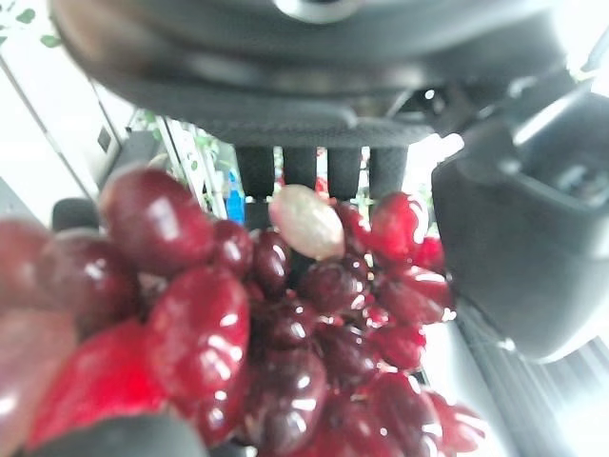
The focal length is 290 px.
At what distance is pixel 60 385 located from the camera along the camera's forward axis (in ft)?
0.197

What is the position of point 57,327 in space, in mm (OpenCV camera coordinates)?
(-60, 21, 66)

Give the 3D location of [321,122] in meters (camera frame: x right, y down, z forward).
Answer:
(0.000, -0.024, 0.062)

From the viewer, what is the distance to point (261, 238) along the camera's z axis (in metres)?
0.099

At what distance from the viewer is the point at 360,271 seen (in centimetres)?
10.2

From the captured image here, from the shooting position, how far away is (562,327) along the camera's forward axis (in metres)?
0.068

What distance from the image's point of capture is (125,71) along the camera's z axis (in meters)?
0.052

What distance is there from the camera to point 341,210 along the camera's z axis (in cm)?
11.4

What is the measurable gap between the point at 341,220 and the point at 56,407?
91 millimetres

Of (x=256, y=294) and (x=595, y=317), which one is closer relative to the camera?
(x=595, y=317)

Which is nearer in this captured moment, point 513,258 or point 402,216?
point 513,258

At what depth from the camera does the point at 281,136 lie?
85 millimetres

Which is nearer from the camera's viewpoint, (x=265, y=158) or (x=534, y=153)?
(x=534, y=153)

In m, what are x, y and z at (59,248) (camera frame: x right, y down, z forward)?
(-0.065, 0.003, 0.071)

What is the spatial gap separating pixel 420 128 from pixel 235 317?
0.063 meters

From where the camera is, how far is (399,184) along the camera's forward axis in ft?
0.412

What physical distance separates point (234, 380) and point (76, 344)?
37 millimetres

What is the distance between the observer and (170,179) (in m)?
0.080

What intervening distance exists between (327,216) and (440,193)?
0.131ft

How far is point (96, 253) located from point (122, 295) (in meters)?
0.012

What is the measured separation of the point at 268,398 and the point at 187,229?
5.0cm
